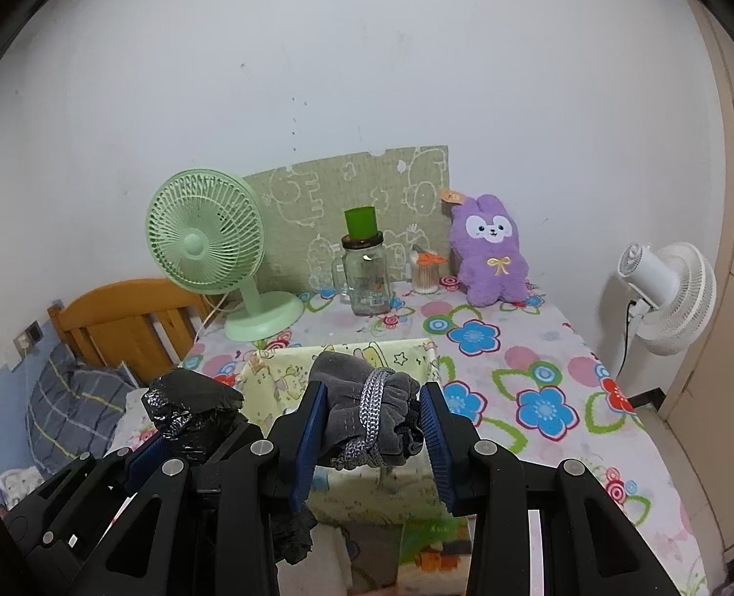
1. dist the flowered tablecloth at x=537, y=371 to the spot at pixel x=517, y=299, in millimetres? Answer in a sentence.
The distance from the flowered tablecloth at x=537, y=371 to the spot at pixel x=517, y=299 is 184 millimetres.
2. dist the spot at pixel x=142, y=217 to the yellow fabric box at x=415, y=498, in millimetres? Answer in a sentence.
The distance from the spot at pixel x=142, y=217 to the yellow fabric box at x=415, y=498 is 821 millimetres.
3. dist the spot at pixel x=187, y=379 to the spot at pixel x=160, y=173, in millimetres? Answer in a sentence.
The distance from the spot at pixel x=187, y=379 to the spot at pixel x=160, y=173 is 679 millimetres.
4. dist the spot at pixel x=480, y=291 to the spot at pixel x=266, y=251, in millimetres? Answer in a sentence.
The distance from the spot at pixel x=480, y=291 to the spot at pixel x=266, y=251 is 453 millimetres.
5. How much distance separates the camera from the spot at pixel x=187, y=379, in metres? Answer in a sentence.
Seen from the camera, the spot at pixel x=187, y=379 lies at a depth of 0.123 metres.
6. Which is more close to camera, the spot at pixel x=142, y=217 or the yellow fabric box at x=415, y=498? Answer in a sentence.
Of the spot at pixel x=142, y=217 and the yellow fabric box at x=415, y=498, the lower depth value goes to the yellow fabric box at x=415, y=498.
